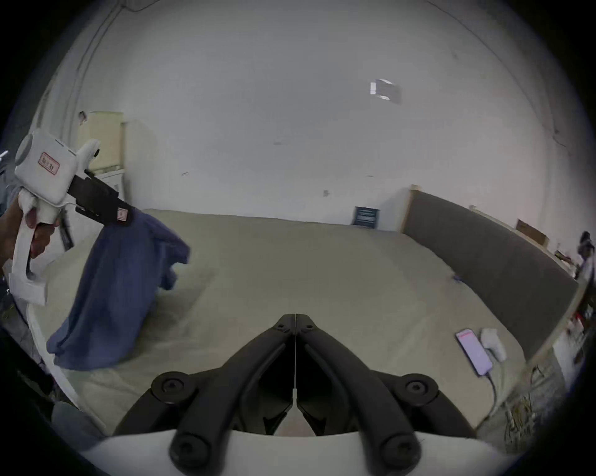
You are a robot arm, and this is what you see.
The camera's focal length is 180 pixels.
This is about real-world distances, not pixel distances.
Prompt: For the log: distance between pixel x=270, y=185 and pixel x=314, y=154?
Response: Approx. 33.6 centimeters

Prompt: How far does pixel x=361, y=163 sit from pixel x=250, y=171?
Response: Approx. 71.3 centimeters

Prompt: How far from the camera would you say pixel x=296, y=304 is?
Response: Approx. 45.6 centimeters

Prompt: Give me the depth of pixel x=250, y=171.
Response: Approx. 102.7 centimeters

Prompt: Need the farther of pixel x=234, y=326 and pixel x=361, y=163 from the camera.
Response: Pixel x=361, y=163

